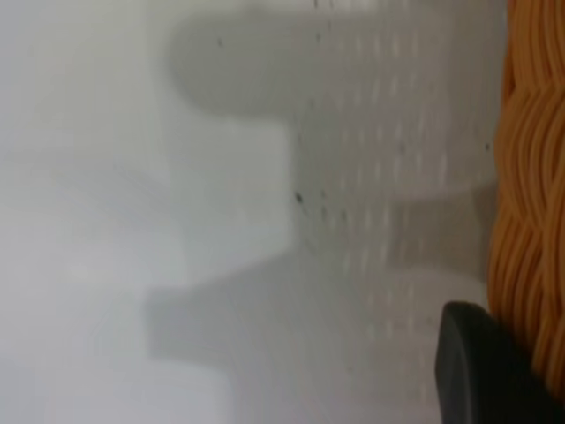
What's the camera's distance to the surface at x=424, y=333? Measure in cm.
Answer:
17.0
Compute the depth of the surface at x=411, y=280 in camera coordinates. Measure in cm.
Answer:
16.7
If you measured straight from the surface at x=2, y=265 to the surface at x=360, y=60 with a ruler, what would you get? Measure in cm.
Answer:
12.6
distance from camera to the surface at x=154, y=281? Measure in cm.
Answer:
16.9
